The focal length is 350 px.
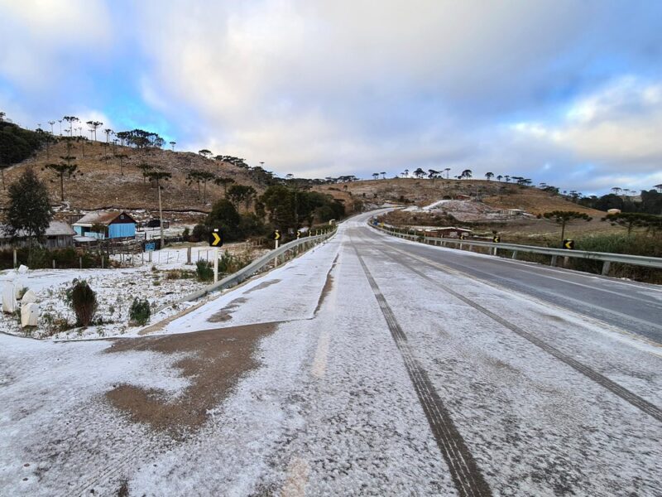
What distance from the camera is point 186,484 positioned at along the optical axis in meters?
1.91

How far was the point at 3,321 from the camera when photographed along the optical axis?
643 centimetres

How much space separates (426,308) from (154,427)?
4795 millimetres

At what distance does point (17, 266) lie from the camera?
23766mm

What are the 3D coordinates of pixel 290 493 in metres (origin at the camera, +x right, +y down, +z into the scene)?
(-0.21, 1.31, 1.85)

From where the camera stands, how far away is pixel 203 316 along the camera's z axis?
5.64 m

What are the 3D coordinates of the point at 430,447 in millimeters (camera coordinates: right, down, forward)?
(653, 1303, 2266)

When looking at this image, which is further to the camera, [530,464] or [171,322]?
[171,322]

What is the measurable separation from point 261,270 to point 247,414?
37.6 ft

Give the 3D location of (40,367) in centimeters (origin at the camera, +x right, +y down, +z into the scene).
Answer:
(-294, 120, 350)

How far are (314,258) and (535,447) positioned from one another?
14709 mm

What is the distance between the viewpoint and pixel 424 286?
8.56 meters

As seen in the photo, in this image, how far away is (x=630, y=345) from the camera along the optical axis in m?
4.40

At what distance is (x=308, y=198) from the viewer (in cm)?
7000

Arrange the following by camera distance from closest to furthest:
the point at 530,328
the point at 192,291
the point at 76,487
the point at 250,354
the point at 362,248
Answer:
the point at 76,487 → the point at 250,354 → the point at 530,328 → the point at 192,291 → the point at 362,248

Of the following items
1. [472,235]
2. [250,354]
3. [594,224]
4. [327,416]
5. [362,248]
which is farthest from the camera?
[594,224]

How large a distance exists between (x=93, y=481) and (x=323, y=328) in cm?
321

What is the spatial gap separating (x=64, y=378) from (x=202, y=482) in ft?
7.03

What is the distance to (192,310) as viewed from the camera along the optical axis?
6.07 meters

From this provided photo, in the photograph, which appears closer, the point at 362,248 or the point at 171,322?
the point at 171,322

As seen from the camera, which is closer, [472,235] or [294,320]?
[294,320]

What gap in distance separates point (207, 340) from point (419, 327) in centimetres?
291

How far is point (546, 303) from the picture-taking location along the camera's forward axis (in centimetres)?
682
